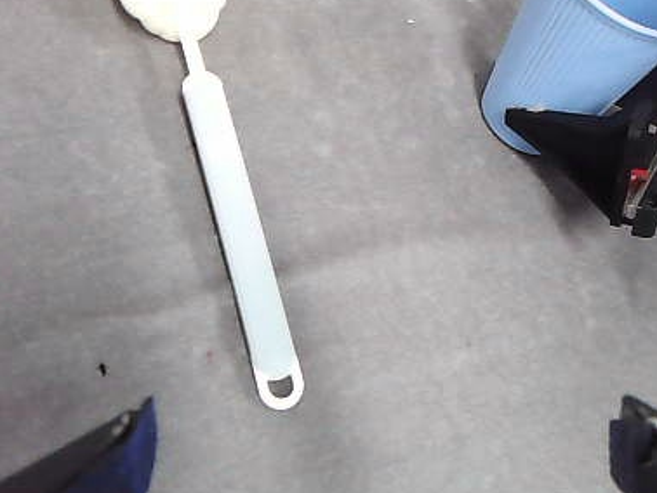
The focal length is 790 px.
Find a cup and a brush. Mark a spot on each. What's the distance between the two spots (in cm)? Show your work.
Cup: pixel (600, 13), depth ≈ 34.6 cm
Brush: pixel (225, 197), depth ≈ 35.5 cm
Gap across the image ≈ 18.4 cm
Depth gap = 35.5 - 34.6 = 0.9 cm
Distance = sqrt(gap across the image^2 + depth gap^2) = sqrt(18.4^2 + 0.9^2) = 18.4 cm
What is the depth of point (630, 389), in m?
0.400
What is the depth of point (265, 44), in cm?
43.3
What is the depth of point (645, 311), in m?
0.427
